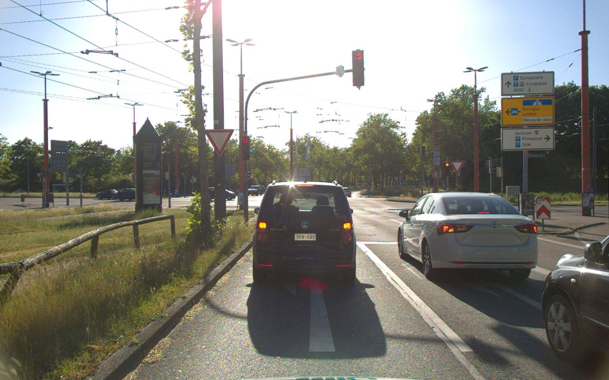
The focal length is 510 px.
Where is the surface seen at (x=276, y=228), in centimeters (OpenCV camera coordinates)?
(-51, 62, 800)

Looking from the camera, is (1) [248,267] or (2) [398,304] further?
(1) [248,267]

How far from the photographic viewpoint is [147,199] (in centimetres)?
2975

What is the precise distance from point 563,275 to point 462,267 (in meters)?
3.33

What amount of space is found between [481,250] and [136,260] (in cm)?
545

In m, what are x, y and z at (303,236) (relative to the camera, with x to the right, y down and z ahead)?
(-0.09, 0.72, 7.87)

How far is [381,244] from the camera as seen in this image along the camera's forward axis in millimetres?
14292

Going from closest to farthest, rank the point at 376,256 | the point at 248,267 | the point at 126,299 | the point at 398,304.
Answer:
the point at 126,299 → the point at 398,304 → the point at 248,267 → the point at 376,256

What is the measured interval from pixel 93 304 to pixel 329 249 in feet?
11.9

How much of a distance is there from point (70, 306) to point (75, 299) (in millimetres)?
198

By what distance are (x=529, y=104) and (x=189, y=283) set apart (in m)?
19.3

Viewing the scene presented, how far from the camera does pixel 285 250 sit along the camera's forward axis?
7.99 metres

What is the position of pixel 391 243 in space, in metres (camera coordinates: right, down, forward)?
(2.33, 1.53, 14.62)

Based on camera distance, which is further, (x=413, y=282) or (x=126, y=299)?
(x=413, y=282)

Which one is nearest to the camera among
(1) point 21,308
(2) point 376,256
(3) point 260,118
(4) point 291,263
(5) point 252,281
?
(1) point 21,308

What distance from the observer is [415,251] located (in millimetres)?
10225

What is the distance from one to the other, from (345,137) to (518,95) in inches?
752

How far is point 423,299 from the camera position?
7205mm

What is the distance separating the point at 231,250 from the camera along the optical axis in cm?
1114

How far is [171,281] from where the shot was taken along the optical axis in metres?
7.41

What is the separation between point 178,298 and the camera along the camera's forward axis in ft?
21.3

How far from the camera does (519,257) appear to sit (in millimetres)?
8090

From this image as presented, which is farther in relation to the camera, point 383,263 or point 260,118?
point 260,118
